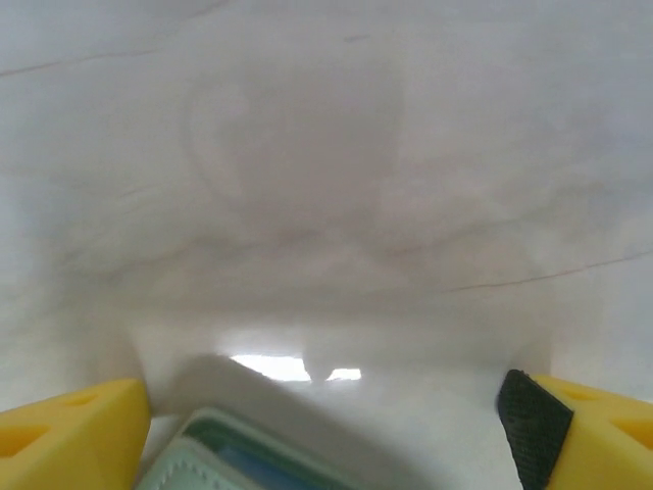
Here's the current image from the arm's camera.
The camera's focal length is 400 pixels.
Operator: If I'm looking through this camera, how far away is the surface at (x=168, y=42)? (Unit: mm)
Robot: 71 millimeters
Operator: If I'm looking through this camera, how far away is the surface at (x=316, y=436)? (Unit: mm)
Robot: 98 millimeters
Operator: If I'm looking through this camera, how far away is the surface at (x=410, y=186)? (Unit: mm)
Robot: 79 millimeters
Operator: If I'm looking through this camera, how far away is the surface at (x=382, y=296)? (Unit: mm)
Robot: 86 millimeters
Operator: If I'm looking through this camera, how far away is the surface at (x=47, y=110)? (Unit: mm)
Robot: 74 millimeters
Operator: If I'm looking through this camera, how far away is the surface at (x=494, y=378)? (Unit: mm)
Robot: 93 millimeters
